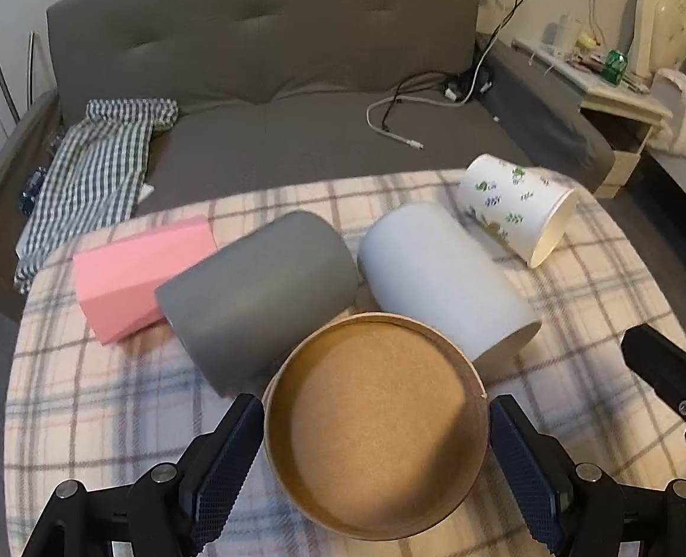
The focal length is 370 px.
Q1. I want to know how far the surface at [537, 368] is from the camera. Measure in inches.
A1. 8.4 inches

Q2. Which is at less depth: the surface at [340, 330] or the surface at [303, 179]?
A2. the surface at [340, 330]

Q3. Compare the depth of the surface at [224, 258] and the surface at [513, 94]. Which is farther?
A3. the surface at [513, 94]

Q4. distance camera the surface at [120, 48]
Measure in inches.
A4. 25.7 inches

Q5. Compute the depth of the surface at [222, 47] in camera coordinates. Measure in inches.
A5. 28.9 inches

